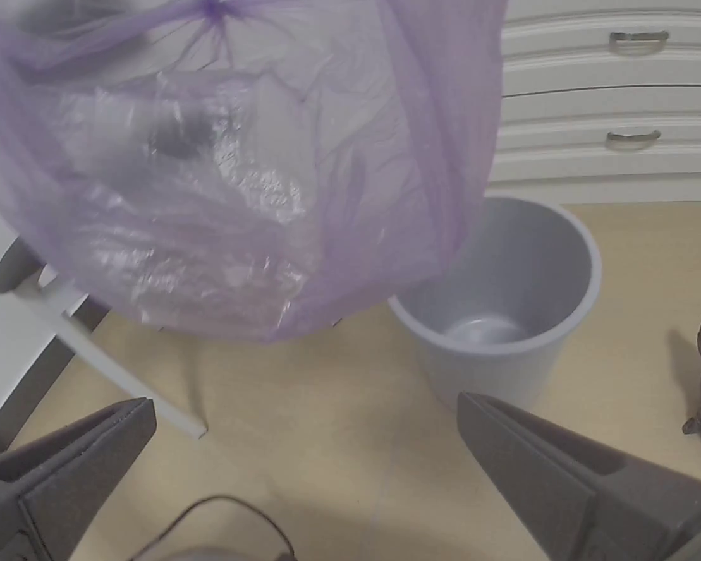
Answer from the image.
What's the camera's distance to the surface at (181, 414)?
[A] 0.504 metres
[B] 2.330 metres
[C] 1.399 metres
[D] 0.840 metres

[A]

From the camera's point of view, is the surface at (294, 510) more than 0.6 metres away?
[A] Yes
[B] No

[B]

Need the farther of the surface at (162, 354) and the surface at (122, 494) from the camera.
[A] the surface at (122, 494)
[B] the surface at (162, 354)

[B]

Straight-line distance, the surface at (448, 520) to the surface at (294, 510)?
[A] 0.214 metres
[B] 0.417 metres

[A]

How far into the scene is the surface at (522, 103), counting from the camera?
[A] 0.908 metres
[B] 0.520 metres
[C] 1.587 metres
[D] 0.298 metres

[B]

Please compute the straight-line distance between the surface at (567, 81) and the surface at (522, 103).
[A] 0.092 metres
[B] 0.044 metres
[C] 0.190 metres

[A]

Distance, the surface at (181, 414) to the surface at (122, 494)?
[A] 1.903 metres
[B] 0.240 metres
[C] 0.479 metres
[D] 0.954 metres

[B]

